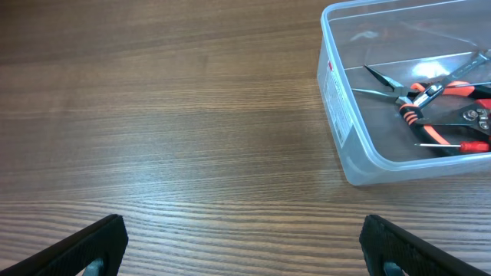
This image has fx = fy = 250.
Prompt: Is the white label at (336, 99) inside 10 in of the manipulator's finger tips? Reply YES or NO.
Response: YES

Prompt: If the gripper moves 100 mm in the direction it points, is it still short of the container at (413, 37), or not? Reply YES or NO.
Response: YES

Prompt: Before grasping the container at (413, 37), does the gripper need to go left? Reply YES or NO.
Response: NO

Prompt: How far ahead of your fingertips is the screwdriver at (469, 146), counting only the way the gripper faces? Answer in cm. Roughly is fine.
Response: Moving straight along its axis, the tool tip reaches the level of the screwdriver at (469, 146) after 16 cm.

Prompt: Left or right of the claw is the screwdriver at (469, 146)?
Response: To reach the screwdriver at (469, 146), the hand has to go right.

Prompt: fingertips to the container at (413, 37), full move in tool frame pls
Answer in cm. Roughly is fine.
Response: Using the gripper's own axes, the move from the fingertips to the container at (413, 37) is 21 cm to the right, 5 cm up and 26 cm forward.

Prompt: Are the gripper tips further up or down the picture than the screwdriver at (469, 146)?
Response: The gripper tips are further down in the picture.

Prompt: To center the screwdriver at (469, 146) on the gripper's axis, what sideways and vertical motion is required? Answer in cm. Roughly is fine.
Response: The alignment correction needed for the screwdriver at (469, 146) in the tool frame is 24 cm to the right and 5 cm down.

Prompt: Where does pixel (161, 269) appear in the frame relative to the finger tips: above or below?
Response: Pixel (161, 269) appears below the finger tips in the frame.

